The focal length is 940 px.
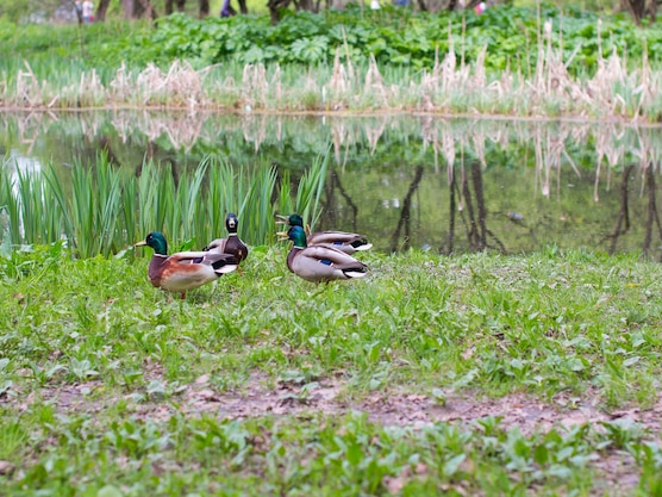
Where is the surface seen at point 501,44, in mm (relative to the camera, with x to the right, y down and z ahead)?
(3945, -4702, 21787)

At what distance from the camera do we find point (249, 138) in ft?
52.7

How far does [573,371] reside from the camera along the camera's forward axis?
459 centimetres

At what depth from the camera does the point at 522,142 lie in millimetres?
15726

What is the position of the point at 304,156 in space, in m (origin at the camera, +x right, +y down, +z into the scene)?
(-0.40, -1.35, 13.89)

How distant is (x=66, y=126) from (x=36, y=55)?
10.2 metres

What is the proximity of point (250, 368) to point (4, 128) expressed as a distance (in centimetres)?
1405

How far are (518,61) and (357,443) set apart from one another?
648 inches

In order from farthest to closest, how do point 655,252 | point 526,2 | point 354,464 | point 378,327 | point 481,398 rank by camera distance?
point 526,2 → point 655,252 → point 378,327 → point 481,398 → point 354,464

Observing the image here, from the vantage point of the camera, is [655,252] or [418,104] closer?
[655,252]

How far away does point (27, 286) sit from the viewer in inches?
236

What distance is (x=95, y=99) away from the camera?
20154mm

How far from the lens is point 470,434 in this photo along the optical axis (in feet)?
12.3

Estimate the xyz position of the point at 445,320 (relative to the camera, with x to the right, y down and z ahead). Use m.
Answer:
(0.64, 0.40, 5.25)

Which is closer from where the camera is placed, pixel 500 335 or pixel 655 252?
pixel 500 335

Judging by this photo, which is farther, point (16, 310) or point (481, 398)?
point (16, 310)

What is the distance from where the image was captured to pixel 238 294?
5991mm

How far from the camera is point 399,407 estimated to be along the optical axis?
4252 millimetres

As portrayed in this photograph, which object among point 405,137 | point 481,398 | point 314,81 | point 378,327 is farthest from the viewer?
point 314,81

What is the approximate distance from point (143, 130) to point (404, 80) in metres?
5.59

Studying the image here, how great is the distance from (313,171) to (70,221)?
2.03 meters

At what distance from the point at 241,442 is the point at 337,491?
0.56m

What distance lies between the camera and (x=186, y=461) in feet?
11.9
